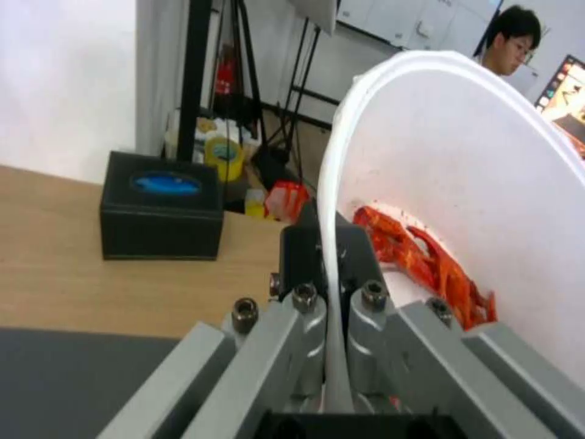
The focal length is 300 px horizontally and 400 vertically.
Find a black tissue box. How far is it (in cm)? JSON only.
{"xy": [161, 213], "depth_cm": 51.1}
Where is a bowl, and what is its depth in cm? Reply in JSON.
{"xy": [457, 153], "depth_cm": 21.4}
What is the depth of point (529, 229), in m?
0.21
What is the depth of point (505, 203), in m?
0.21
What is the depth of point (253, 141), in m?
2.12
